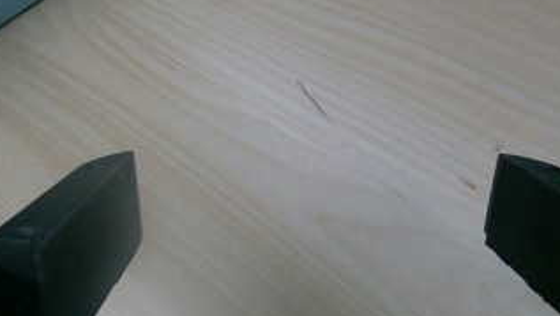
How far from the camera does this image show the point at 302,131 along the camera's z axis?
20.4 centimetres

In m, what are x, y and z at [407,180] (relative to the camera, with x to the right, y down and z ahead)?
(0.063, 0.011, 0.190)

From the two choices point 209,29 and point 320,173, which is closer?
point 320,173

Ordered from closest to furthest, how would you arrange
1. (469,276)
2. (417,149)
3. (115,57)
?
(469,276), (417,149), (115,57)

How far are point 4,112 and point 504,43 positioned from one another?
0.30m

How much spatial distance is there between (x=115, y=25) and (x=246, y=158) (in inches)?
5.26

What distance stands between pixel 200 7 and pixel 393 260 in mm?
194

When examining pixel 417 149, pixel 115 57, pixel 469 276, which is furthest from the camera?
pixel 115 57

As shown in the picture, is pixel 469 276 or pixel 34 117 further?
pixel 34 117

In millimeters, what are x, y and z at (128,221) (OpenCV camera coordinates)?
(-33, 14, 83)

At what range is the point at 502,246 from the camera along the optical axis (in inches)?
3.48

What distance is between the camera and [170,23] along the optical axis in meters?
0.24

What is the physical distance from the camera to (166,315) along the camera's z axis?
166 mm

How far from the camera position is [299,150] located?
0.20m

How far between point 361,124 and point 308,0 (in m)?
0.10

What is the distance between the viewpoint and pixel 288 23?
240 millimetres

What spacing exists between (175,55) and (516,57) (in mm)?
203

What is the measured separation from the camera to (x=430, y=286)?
0.17m

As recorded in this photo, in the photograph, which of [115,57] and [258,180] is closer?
[258,180]

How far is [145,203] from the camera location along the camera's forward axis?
189 millimetres

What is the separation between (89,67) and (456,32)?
0.23 metres

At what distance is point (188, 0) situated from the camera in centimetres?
25.3

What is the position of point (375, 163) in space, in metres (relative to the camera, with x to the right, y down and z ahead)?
(0.048, 0.002, 0.195)
